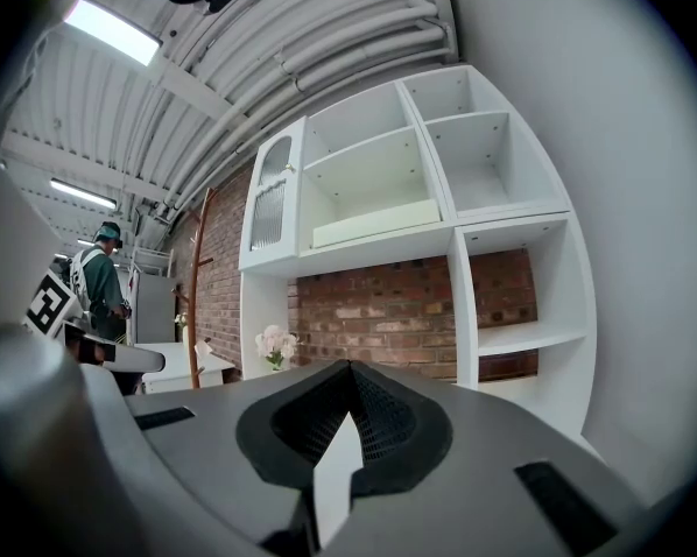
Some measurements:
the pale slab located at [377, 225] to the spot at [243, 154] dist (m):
1.879
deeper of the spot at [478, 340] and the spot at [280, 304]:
spot at [280, 304]
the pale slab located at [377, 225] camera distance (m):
0.406
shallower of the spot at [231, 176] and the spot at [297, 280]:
spot at [297, 280]
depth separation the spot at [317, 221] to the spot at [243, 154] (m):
0.789
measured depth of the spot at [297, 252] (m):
0.501
